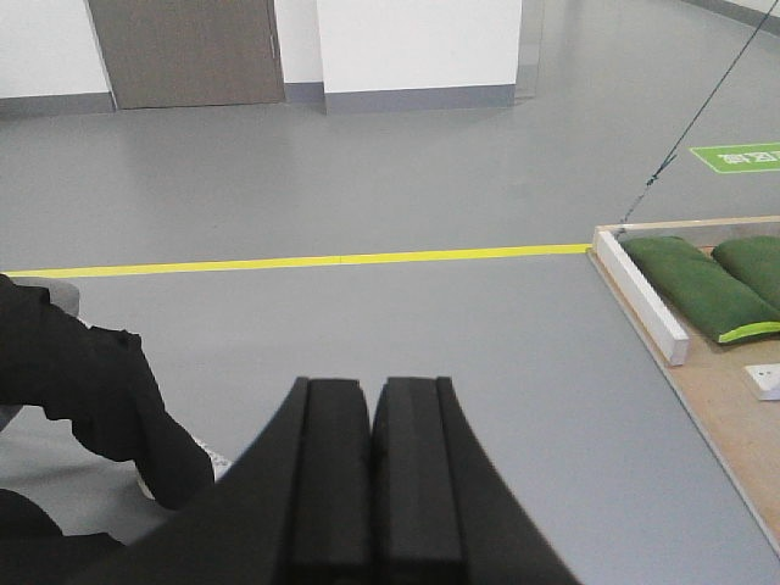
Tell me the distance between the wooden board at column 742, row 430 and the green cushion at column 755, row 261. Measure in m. Straight line: 0.567 m.
